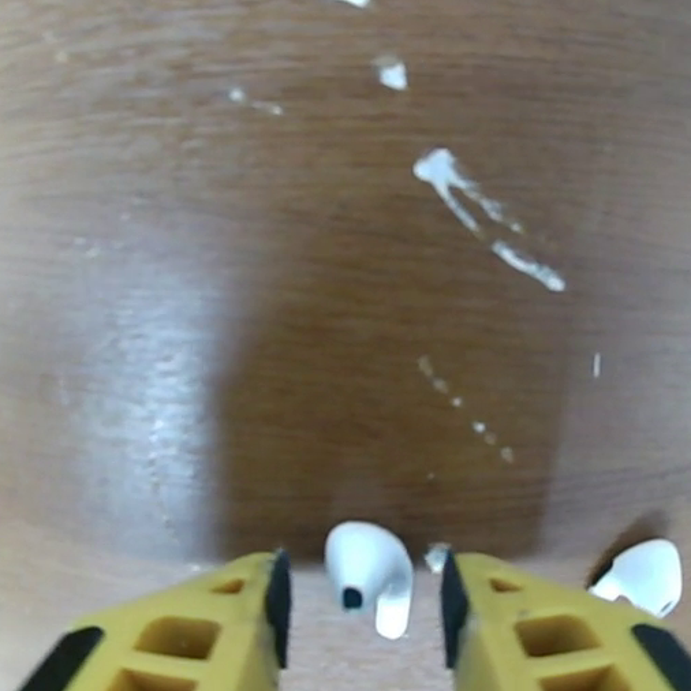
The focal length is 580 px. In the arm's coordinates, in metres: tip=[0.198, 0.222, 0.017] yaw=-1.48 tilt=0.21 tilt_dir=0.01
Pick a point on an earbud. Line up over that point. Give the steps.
Earbud: at (366, 563)
Spot straight below the gripper: (389, 568)
Error right in the image ≈ -0.004 m
Error up in the image ≈ 0.001 m
Image right, in the arm's axes = (cos(yaw), sin(yaw)) = (cos(-1.48), sin(-1.48)) = (0.091, -0.996)
Image up, in the arm's axes = (-sin(yaw), cos(yaw)) = (0.996, 0.091)
Move = error right * image right + error up * image up = -0.004 * (0.091, -0.996) + 0.001 * (0.996, 0.091) = (0.001, 0.004) m
Goal = tip + move = (0.198, 0.222) + (0.001, 0.004) = (0.199, 0.226) m
Distance to move = sqrt(0.001^2 + 0.004^2) = 0.004 m
Lined up to begin with (within 0.02 m)? 0.004 < 0.02, so yes
